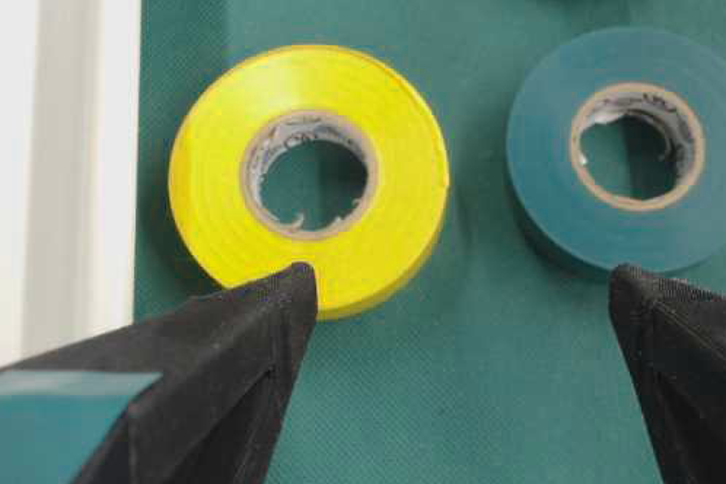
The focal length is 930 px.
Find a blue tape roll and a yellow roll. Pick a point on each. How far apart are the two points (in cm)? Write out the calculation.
Blue tape roll: at (653, 76), depth: about 25.5 cm
Yellow roll: at (290, 95), depth: about 25.0 cm
Gap in the image plane: about 9.9 cm
Depth gap = 25.5 - 25.0 = 0.5 cm
Total distance = sqrt(gap in the image plane^2 + depth gap^2) = sqrt(9.9^2 + 0.5^2) = 9.9 cm
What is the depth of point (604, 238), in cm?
24.4
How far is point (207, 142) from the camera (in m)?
0.246
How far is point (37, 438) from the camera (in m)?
0.089
